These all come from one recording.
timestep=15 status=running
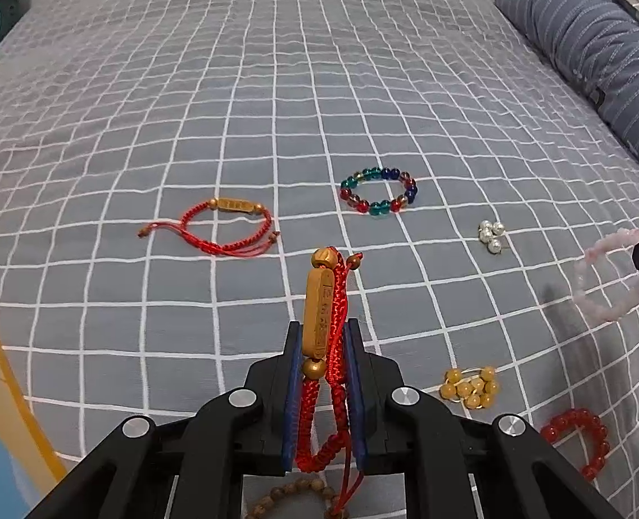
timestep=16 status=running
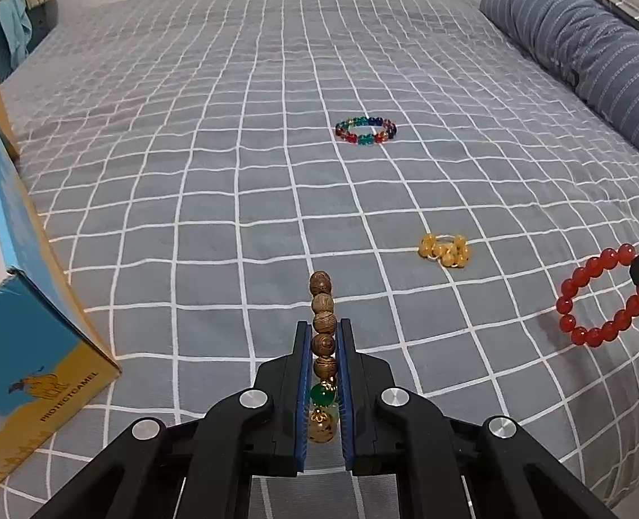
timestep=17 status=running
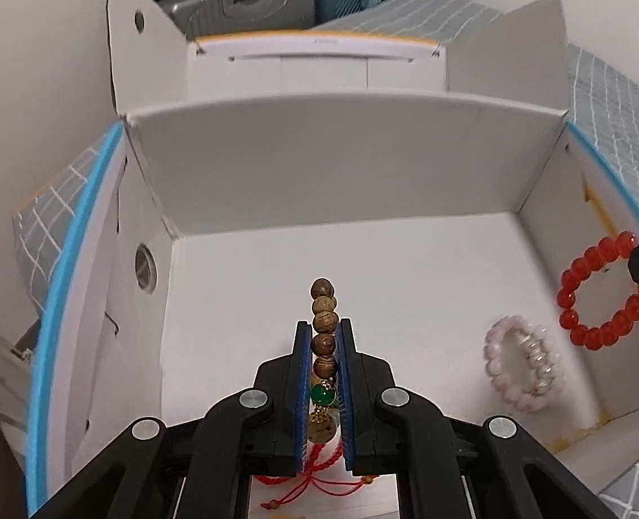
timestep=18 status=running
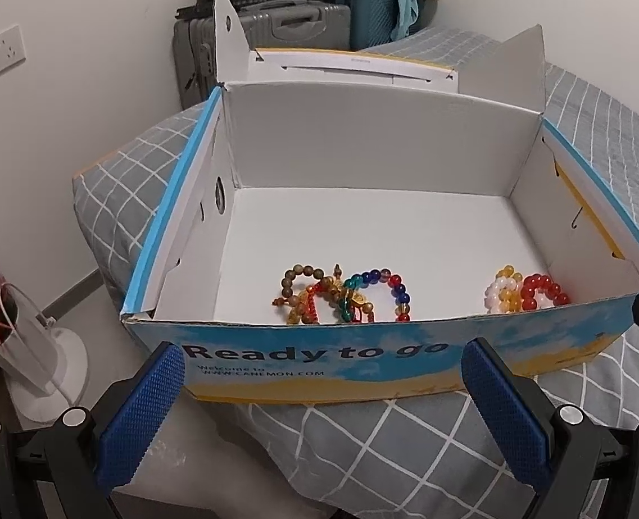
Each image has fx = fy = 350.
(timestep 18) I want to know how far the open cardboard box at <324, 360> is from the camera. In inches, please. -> 6.1 inches.
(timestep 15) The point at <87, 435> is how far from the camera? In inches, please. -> 6.1 inches.
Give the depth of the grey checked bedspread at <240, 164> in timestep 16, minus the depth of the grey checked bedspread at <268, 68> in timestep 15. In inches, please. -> -4.2 inches.
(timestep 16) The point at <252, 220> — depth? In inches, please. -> 10.4 inches.
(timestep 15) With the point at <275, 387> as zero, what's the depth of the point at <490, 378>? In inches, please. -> 4.7 inches.
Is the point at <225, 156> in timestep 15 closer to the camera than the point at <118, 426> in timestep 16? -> No.
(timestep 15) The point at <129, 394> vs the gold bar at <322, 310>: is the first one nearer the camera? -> No.
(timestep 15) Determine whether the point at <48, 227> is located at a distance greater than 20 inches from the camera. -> No.
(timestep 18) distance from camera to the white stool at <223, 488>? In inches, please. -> 24.3 inches.
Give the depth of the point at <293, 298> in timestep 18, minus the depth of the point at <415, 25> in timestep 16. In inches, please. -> -18.2 inches.
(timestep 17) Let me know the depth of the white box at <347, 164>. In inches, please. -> 9.2 inches.
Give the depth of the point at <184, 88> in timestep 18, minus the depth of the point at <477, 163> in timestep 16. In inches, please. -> 18.3 inches.
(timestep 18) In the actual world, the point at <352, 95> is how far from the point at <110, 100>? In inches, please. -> 28.9 inches.
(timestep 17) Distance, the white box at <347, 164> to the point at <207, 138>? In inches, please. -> 3.8 inches.
